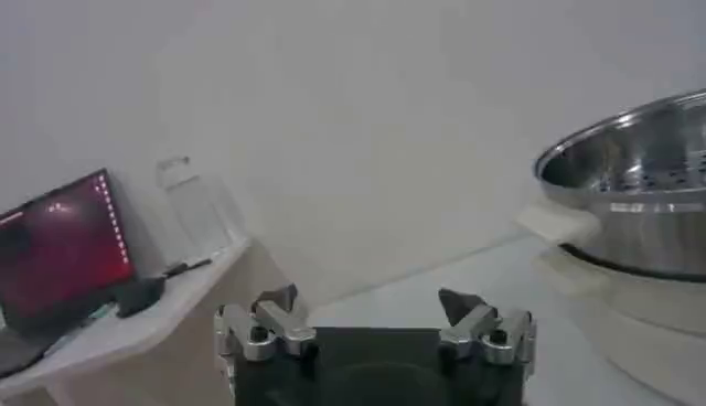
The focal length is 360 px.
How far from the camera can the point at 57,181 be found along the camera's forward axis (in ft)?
2.672

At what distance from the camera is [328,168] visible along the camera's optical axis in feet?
2.418

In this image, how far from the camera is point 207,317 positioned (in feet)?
2.843

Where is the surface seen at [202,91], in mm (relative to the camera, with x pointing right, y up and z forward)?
(-295, 224, 722)

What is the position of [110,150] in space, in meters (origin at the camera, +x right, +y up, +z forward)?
(-0.517, 0.114, 0.780)

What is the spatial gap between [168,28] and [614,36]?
809 mm

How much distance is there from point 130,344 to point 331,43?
1.888 feet

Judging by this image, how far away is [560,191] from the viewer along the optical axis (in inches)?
13.23

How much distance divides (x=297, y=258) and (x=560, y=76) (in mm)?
622

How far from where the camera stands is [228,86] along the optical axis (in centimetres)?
71.3

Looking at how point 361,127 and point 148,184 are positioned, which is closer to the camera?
point 361,127

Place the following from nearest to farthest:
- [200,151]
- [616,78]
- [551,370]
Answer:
[551,370]
[616,78]
[200,151]

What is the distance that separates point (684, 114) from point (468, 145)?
31.5cm

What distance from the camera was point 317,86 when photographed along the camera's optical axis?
2.280 ft

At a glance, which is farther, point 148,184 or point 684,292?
point 148,184

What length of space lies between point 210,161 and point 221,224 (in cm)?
13.6

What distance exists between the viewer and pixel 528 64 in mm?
644

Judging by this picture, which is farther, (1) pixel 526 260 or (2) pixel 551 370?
(1) pixel 526 260

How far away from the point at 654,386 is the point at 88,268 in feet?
3.218

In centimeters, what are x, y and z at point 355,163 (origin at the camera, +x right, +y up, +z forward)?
(1.0, 7.9, 72.8)

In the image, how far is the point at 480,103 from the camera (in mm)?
671

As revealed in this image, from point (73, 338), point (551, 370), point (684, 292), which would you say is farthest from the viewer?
point (73, 338)

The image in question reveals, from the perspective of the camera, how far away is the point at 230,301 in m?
0.851
